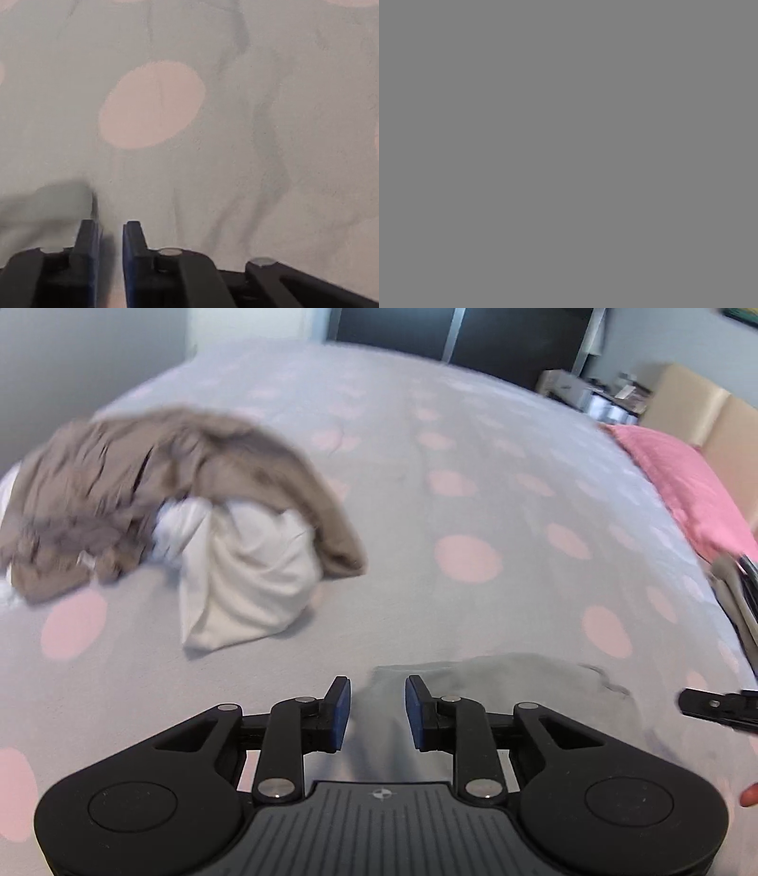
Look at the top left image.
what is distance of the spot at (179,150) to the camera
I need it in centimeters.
25.1 cm.
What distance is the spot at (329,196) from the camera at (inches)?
8.3 in.
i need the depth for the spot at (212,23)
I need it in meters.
0.305 m.
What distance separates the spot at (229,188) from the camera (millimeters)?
229 mm.
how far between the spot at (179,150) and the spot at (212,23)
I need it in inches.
4.3 in.
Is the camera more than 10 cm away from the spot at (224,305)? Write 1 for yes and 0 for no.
0
